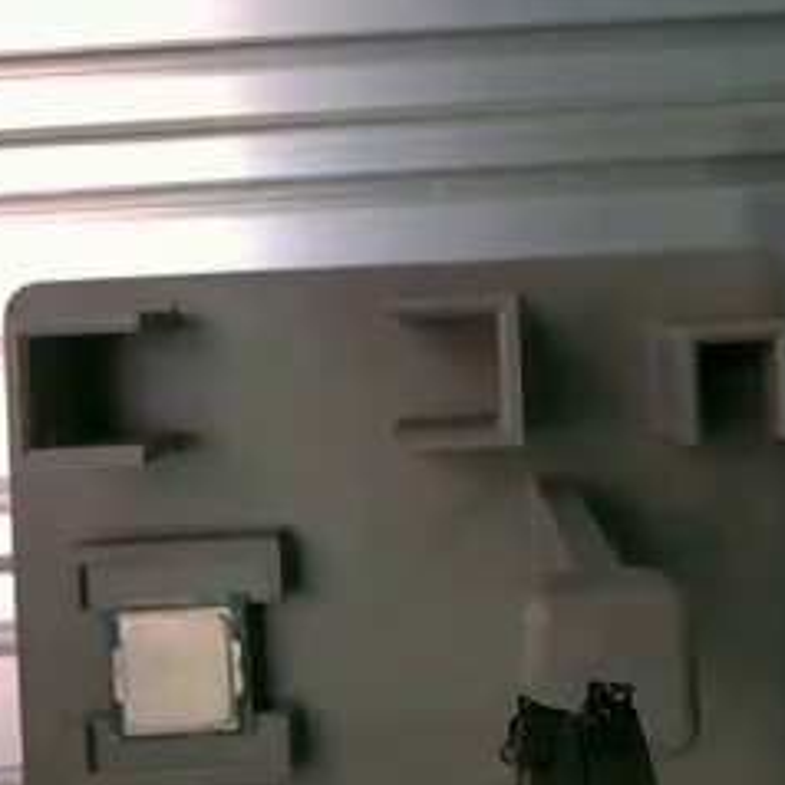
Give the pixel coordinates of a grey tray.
341,499
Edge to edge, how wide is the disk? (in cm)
The camera can't see the disk from here.
